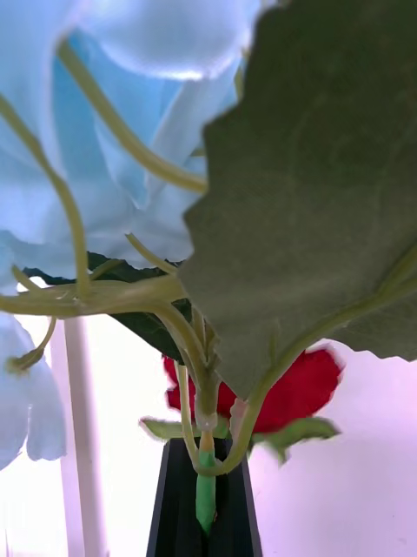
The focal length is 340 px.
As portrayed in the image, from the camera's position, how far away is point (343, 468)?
285 millimetres

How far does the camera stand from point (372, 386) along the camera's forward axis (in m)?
0.286

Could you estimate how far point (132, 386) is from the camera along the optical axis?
0.305 meters

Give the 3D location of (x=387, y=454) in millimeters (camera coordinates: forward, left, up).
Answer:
(282, -151, -147)

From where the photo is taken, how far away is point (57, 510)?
30.3 centimetres

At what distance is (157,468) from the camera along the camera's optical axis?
0.982 feet

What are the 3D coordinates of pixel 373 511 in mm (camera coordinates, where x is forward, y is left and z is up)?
(281, -139, -194)

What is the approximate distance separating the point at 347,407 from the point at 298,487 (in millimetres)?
80

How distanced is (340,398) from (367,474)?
0.219ft

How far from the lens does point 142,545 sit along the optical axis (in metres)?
0.297

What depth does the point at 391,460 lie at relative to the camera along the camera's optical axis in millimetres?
282

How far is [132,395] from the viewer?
305 millimetres

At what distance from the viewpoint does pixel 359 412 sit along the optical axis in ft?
0.938

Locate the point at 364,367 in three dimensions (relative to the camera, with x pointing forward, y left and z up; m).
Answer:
(0.287, -0.134, -0.075)

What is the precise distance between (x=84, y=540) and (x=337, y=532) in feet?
0.724

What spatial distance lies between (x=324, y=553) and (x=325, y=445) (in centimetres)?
8.9

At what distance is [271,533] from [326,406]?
118 mm

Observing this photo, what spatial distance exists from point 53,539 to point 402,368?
341 mm
